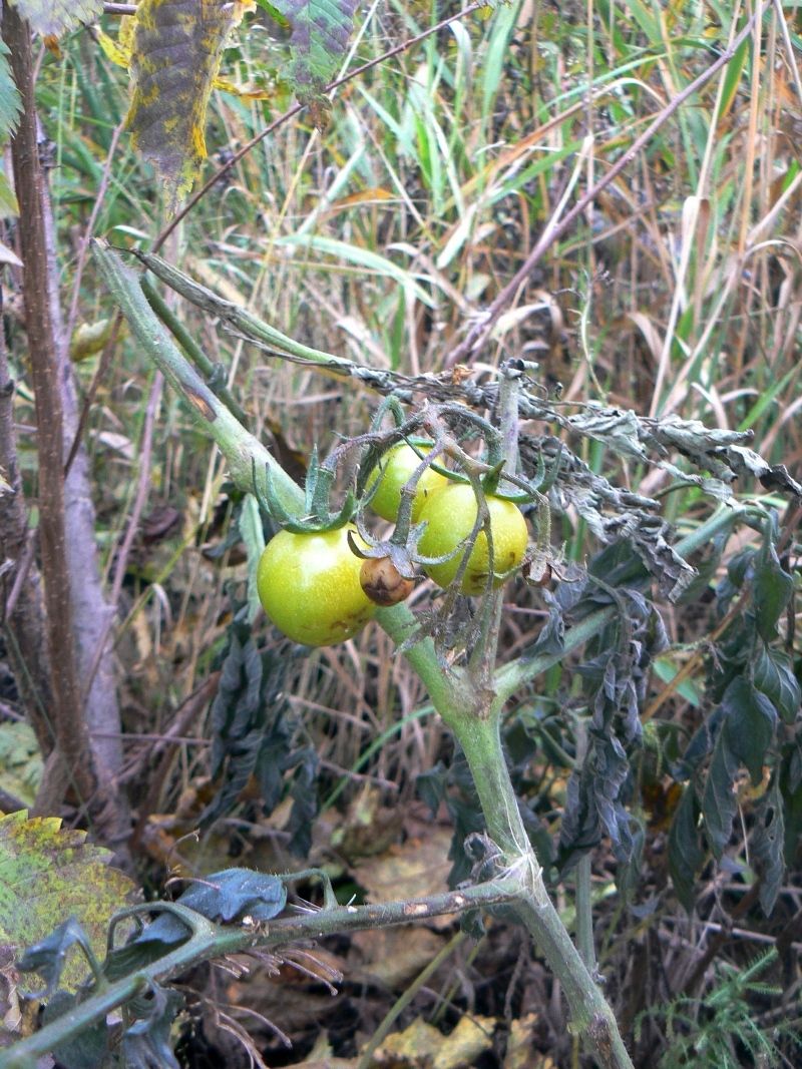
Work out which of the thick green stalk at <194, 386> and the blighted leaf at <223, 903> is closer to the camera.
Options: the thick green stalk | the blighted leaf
the blighted leaf

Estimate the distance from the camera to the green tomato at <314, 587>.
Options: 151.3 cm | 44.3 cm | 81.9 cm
44.3 cm

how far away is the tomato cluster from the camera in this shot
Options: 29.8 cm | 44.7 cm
44.7 cm

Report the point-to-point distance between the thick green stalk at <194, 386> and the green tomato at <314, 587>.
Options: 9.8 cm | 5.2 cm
9.8 cm

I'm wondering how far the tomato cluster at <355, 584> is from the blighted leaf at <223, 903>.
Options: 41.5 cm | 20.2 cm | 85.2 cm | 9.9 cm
9.9 cm

